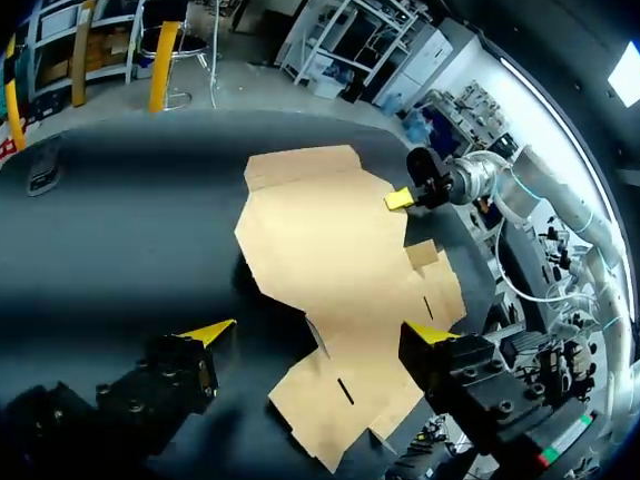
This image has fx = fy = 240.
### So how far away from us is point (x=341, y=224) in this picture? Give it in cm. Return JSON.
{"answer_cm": 29.4}

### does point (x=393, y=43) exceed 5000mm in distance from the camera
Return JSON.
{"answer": false}

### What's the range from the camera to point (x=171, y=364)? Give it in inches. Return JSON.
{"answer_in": 2.4}

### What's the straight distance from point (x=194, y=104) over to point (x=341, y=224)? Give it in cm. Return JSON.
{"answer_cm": 193.8}

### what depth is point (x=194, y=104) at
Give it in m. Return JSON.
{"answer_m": 1.492}

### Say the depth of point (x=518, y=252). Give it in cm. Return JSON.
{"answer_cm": 102.5}

